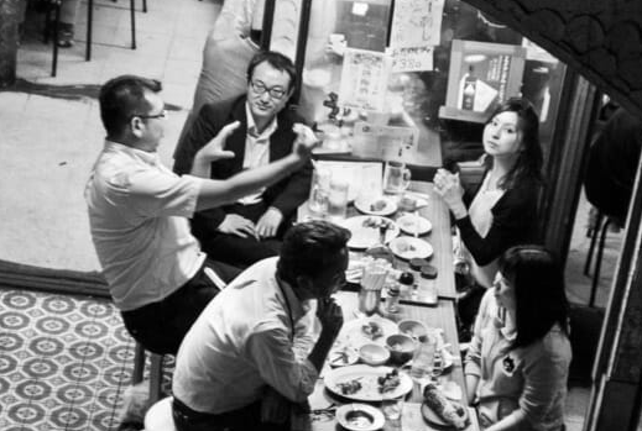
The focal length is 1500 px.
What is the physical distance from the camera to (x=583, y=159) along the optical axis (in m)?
9.87

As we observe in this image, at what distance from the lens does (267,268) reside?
24.9ft

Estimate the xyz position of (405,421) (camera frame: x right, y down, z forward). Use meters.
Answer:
(0.42, 1.04, 7.54)

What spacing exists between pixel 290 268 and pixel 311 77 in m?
3.44

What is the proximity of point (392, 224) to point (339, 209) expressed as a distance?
1.17 ft

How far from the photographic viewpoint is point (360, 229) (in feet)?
30.2

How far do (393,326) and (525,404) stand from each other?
1055mm

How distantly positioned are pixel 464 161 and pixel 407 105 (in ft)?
1.83

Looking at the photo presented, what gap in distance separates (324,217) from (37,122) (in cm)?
376

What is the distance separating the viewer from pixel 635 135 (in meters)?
9.52

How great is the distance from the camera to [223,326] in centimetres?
745

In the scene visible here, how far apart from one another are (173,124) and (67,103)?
2.99 feet

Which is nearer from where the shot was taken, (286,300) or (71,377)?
(286,300)

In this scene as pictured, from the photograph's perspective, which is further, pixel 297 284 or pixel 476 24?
pixel 476 24

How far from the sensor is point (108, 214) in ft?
27.3

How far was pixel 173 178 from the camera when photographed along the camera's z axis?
823 centimetres

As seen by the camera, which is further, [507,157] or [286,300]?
[507,157]

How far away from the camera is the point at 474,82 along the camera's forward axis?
34.2ft

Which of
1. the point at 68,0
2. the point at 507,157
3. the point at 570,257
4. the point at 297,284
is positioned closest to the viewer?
the point at 297,284

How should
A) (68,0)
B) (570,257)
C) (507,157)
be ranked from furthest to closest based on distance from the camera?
(68,0) > (570,257) > (507,157)

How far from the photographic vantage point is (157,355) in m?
8.79

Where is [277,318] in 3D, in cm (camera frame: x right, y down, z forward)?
(-21, 50, 735)

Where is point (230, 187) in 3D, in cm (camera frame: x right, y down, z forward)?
(-49, -15, 826)
